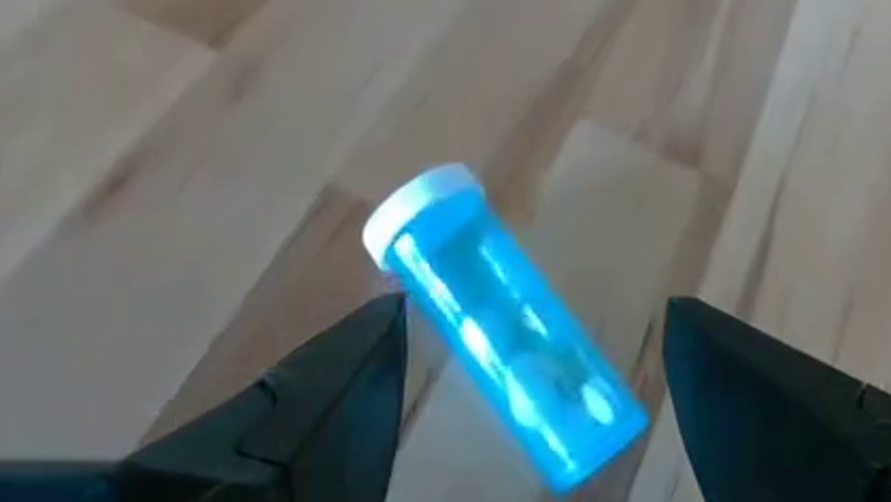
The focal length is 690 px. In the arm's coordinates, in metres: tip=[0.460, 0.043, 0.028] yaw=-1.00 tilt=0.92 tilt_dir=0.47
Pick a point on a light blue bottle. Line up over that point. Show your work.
Light blue bottle: at (502, 332)
Spot straight below the gripper: (524, 376)
Offset right in the picture ≈ -0.004 m
Offset up in the picture ≈ 0.007 m
Picture right, in the arm's axes = (cos(yaw), sin(yaw)) = (cos(-1.00), sin(-1.00)) = (0.540, -0.841)
Picture up, in the arm's axes = (-sin(yaw), cos(yaw)) = (0.841, 0.540)
Move = offset right · picture right + offset up · picture up = -0.004 · (0.540, -0.841) + 0.007 · (0.841, 0.540) = (0.004, 0.007) m
New position = tip + move = (0.460, 0.043) + (0.004, 0.007) = (0.464, 0.050) m
Length of the move = √(0.004² + 0.007²) = 0.008 m
Lined up before moving (within 0.02 m)? 0.008 < 0.02, so yes
